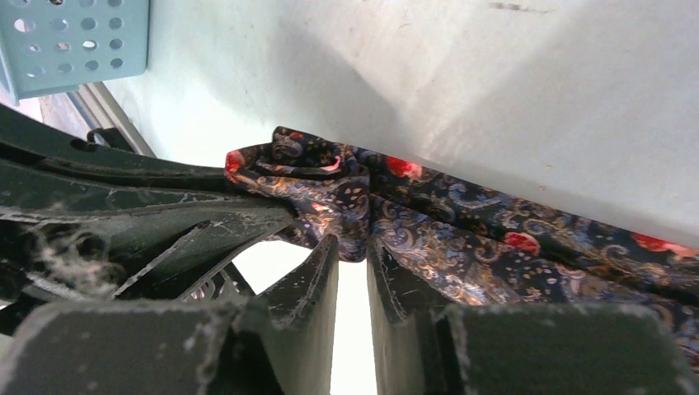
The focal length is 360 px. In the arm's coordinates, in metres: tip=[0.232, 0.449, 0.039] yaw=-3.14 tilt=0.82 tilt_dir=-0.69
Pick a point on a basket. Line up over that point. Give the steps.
Basket: at (73, 41)
Where the gripper would land: (350, 240)
Offset right in the picture: about -0.200 m
Offset up in the picture: about 0.081 m
Picture right, in the arm's axes = (cos(yaw), sin(yaw)) = (cos(-3.14), sin(-3.14)) = (-1.000, -0.002)
Picture up, in the arm's axes = (-sin(yaw), cos(yaw)) = (0.002, -1.000)
Move = offset right * picture right + offset up * picture up = -0.200 * (-1.000, -0.002) + 0.081 * (0.002, -1.000) = (0.200, -0.081) m
Goal = tip + move = (0.232, 0.449) + (0.200, -0.081) = (0.432, 0.368) m
Length of the move = sqrt(0.200^2 + (-0.081)^2) = 0.216 m
Lined up before moving (within 0.02 m)? 0.216 >= 0.02, so no
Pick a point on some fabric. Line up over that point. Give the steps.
Fabric: at (501, 250)
Where the gripper would land: (350, 240)
Offset right in the picture: about 0.054 m
Offset up in the picture: about 0.006 m (measured in the arm's xy plane; from this camera angle, the point appears below the landing spot)
Picture right, in the arm's axes = (cos(yaw), sin(yaw)) = (cos(-3.14), sin(-3.14)) = (-1.000, -0.002)
Picture up, in the arm's axes = (-sin(yaw), cos(yaw)) = (0.002, -1.000)
Move = offset right * picture right + offset up * picture up = 0.054 * (-1.000, -0.002) + 0.006 * (0.002, -1.000) = (-0.054, -0.006) m
Goal = tip + move = (0.232, 0.449) + (-0.054, -0.006) = (0.178, 0.443) m
Length of the move = sqrt((-0.054)^2 + (-0.006)^2) = 0.054 m
Lined up before moving (within 0.02 m)? 0.054 >= 0.02, so no
